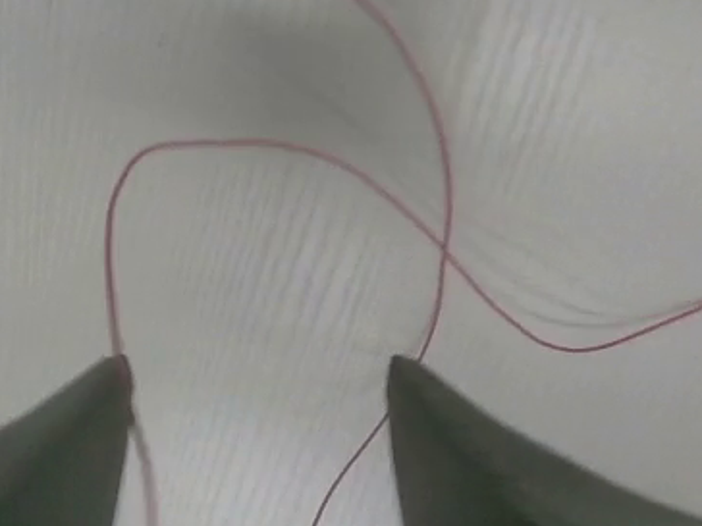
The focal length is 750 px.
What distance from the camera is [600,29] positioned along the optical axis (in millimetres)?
210

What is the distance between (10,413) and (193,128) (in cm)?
12.6

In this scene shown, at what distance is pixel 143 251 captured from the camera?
0.764 ft

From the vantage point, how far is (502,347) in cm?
24.5

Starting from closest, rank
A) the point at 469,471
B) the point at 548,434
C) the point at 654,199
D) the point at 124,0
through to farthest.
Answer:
the point at 469,471
the point at 124,0
the point at 654,199
the point at 548,434

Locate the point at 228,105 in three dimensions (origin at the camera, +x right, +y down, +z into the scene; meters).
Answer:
(-0.036, -0.046, 0.217)

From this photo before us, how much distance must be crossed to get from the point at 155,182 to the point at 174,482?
113 millimetres

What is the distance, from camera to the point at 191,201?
227mm

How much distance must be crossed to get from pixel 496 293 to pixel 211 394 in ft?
0.328

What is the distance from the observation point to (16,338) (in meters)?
0.244

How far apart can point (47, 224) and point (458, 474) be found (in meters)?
0.180

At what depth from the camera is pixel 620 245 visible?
0.764 feet

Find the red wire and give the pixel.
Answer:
[276, 143]

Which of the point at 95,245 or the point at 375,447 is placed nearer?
the point at 95,245

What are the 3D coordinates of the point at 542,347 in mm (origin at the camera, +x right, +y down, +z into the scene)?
(60, 27, 246)

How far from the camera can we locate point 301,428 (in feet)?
0.844

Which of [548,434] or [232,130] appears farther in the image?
[548,434]

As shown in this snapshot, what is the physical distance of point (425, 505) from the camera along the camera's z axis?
0.108 meters
